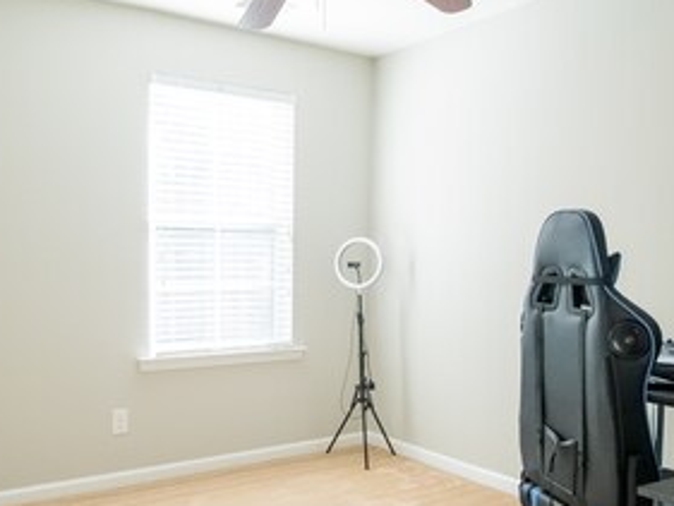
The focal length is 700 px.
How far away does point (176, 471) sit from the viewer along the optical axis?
12.9 feet

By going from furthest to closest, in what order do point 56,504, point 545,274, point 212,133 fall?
point 212,133
point 56,504
point 545,274

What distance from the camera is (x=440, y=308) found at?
4261 mm

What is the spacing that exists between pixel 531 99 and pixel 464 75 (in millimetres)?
530

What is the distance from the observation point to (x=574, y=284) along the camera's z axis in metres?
1.92

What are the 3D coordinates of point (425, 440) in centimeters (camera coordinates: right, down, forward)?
(55, 118, 433)

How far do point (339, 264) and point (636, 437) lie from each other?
298cm

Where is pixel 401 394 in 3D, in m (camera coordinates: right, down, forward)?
(0.41, 0.93, 4.52)

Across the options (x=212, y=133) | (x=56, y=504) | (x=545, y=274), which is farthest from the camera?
(x=212, y=133)

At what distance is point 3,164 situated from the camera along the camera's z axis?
344 cm

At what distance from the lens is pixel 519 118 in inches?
150

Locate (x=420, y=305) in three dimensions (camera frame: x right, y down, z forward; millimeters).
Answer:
(519, 341, 4398)

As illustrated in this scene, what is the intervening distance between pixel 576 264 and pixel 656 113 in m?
1.62

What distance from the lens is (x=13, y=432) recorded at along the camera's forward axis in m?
3.42

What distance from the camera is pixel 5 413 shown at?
3.41m

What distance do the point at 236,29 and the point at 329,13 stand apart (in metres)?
0.63

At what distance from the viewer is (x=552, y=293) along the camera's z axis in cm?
209

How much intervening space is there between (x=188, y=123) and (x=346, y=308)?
158 cm

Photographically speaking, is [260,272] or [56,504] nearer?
[56,504]

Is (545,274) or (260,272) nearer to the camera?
(545,274)

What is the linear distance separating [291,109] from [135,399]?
2.00m

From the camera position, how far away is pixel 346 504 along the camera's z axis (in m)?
3.53

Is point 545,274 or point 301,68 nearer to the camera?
point 545,274
